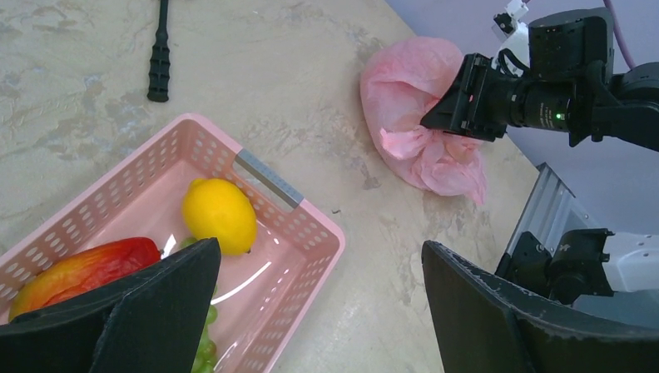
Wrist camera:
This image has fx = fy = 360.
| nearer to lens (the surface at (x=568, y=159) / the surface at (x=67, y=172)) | The surface at (x=67, y=172). |
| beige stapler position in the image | Can't see any beige stapler. |
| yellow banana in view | Nope. |
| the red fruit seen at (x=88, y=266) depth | 12 inches. |
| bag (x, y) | (x=413, y=87) |
